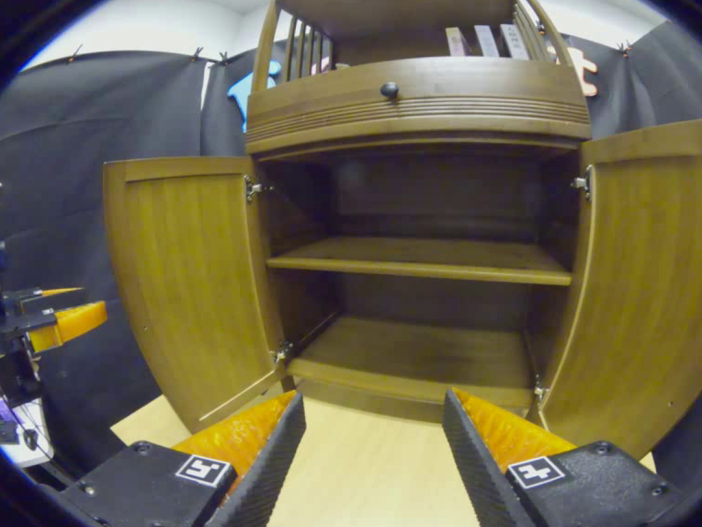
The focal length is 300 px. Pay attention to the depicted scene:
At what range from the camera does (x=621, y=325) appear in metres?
0.214

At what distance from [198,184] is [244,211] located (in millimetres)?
107

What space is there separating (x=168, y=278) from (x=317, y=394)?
0.491 metres

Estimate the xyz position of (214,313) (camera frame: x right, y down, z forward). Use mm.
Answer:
(-237, 93, 464)

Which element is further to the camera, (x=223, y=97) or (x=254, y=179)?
(x=223, y=97)

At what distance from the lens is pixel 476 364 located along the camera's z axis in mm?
582

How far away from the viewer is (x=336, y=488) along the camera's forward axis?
1.218ft

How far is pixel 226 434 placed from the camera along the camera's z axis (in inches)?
3.73

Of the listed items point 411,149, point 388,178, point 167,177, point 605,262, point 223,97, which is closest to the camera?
point 605,262

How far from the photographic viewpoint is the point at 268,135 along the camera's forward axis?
0.458 meters

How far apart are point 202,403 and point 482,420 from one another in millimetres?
528

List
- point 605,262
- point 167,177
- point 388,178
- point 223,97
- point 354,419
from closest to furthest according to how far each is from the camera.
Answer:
point 605,262
point 167,177
point 354,419
point 388,178
point 223,97

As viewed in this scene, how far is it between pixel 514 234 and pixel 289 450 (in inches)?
27.55

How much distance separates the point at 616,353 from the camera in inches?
8.44

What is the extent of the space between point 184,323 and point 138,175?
10.61 inches

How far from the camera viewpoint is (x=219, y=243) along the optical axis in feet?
1.497

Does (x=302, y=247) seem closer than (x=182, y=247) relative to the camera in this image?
No

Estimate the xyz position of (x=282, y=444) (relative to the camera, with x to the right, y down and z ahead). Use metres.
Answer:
(-0.031, 0.086, 0.101)

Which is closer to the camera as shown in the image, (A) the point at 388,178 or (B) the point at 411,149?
(B) the point at 411,149

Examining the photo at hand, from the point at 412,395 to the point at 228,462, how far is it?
1.664ft

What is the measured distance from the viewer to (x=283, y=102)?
0.435 meters

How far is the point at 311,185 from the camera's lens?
670mm

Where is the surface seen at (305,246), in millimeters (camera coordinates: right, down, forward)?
(-103, -45, 659)
